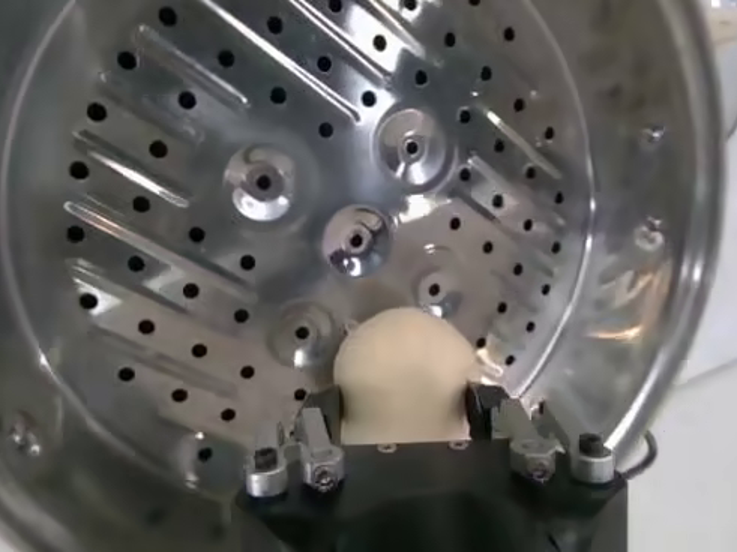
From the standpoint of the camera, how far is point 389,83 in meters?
0.23

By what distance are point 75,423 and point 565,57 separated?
274 mm

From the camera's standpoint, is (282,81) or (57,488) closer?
(57,488)

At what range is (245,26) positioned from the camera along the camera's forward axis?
203 mm

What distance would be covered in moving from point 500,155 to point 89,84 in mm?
183

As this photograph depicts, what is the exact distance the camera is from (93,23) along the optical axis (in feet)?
0.59

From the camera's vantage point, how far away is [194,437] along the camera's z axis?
0.23m

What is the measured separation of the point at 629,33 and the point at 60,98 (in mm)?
233

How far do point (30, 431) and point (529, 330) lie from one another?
0.763 ft

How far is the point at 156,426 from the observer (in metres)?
0.22

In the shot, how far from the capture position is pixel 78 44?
0.586 ft

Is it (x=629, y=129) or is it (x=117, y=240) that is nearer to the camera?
(x=117, y=240)

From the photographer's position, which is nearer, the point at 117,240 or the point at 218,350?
the point at 117,240

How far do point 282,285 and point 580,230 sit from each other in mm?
165

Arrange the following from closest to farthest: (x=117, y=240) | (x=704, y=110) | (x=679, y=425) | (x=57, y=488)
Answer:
(x=57, y=488) → (x=117, y=240) → (x=704, y=110) → (x=679, y=425)

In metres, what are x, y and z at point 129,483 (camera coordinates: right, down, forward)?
(-0.096, 0.084, 0.201)

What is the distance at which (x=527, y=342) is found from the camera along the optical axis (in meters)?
0.28

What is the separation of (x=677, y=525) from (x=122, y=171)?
45.1cm

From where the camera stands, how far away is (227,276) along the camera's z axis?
22.2cm

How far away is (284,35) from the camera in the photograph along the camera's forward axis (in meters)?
0.21

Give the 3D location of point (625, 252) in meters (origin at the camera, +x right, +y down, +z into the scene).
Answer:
(0.135, -0.012, 0.258)

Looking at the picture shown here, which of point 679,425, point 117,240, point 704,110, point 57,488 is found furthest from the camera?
point 679,425

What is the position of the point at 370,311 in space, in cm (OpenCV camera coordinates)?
(0.1, 1.7, 24.5)
